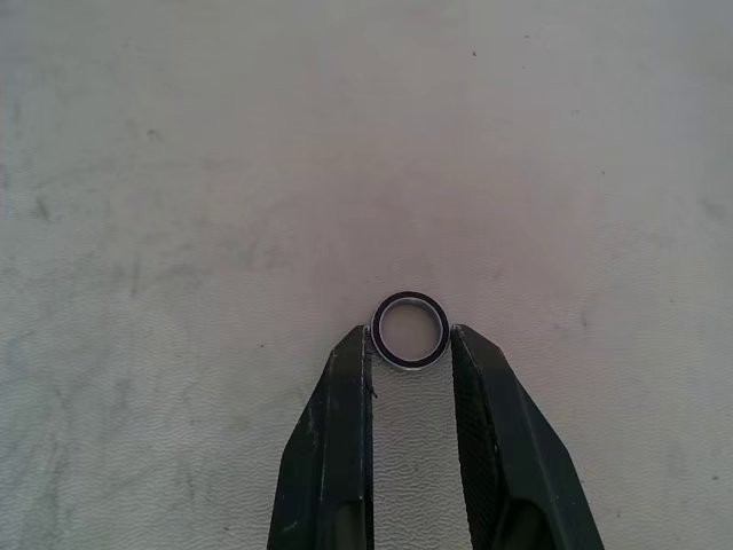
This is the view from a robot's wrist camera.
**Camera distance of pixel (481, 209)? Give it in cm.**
12.5

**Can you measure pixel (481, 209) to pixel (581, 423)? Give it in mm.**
60

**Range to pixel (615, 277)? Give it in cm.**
12.1

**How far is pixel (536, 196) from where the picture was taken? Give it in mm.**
129

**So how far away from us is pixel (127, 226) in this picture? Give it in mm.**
118

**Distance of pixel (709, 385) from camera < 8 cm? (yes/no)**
no

